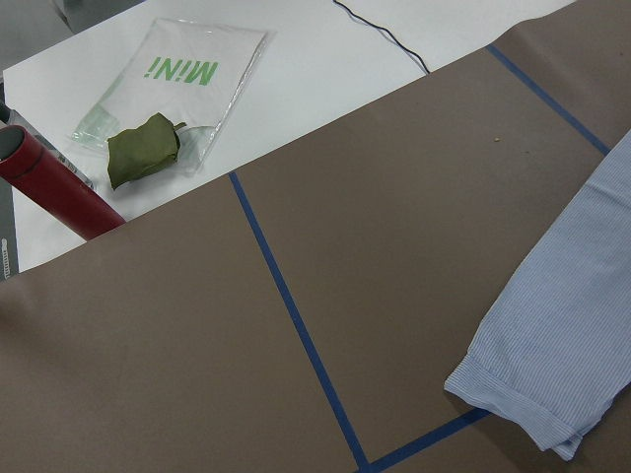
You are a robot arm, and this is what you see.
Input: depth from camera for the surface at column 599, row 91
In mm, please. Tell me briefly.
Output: The camera is separated from the surface at column 599, row 91 by 563 millimeters.
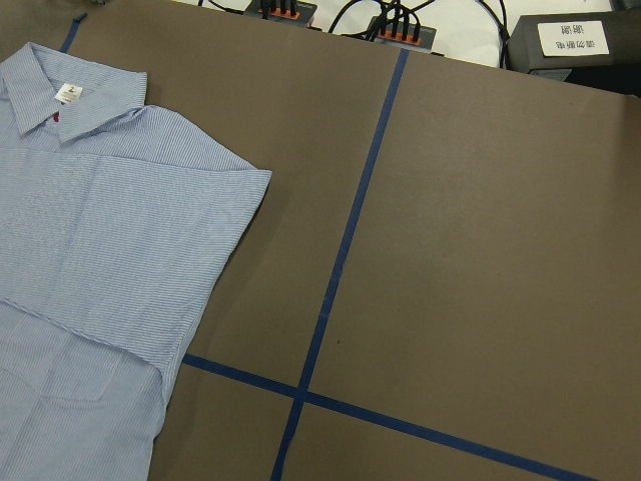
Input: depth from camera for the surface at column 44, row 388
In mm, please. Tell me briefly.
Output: The camera is separated from the surface at column 44, row 388 by 450 millimeters.
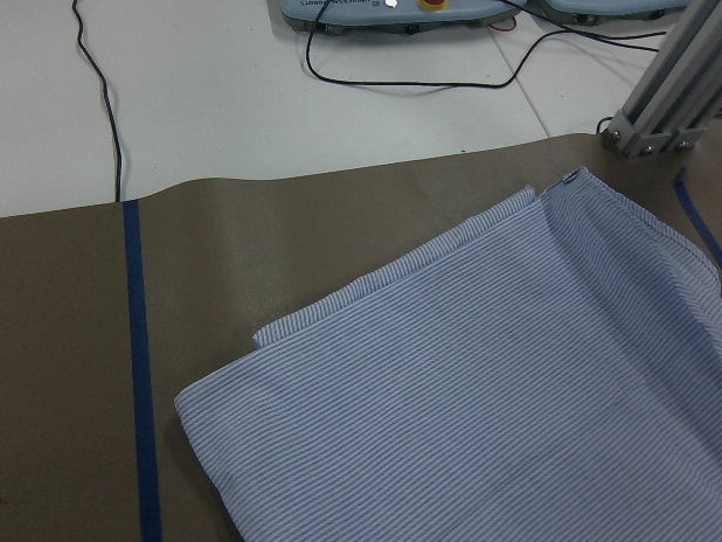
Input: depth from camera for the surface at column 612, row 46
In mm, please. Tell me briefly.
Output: The camera is separated from the surface at column 612, row 46 by 679 millimeters.
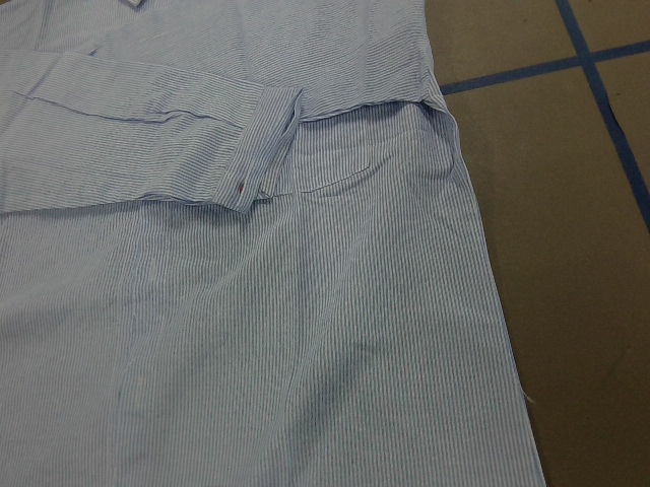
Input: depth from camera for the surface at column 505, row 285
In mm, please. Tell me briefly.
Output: The camera is separated from the surface at column 505, row 285 by 323 millimeters.
